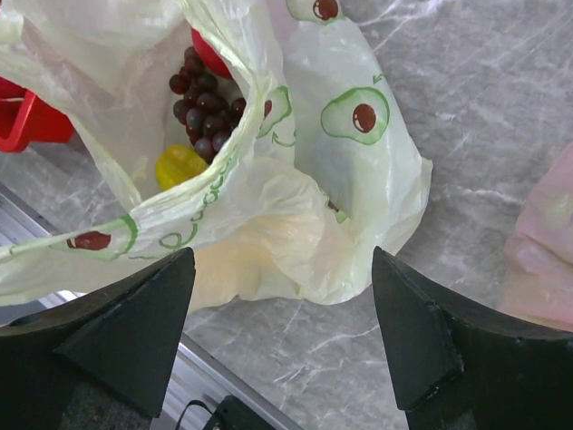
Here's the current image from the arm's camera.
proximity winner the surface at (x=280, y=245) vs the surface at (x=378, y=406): The surface at (x=280, y=245)
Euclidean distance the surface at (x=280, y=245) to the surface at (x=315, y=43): 0.173 meters
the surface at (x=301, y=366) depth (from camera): 0.387 meters
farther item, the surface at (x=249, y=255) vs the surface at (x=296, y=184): The surface at (x=249, y=255)
